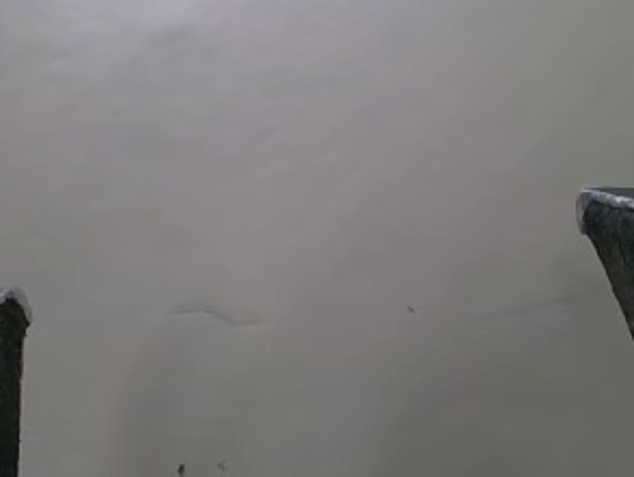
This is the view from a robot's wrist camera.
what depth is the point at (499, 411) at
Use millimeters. 125 millimeters
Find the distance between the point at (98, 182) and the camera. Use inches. 7.2 inches
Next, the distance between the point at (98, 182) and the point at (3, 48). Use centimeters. 7.6 centimeters
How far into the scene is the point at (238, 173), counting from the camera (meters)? 0.168 meters
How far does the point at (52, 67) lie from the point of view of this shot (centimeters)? 21.7 centimeters
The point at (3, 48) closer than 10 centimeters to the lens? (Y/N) N
